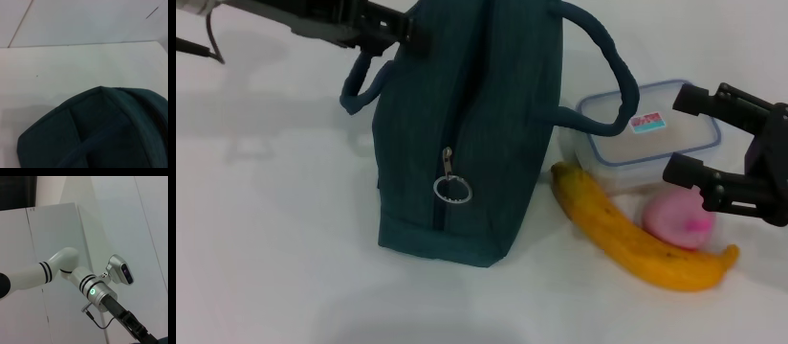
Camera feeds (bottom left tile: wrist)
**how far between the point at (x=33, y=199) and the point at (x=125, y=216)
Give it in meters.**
2.975m

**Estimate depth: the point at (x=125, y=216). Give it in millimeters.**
911mm

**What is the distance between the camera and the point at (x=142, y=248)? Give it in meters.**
0.820m

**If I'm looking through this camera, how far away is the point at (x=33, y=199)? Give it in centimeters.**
359.1cm

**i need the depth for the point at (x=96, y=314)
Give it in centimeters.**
143.8cm

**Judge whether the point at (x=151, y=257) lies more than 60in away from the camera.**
no

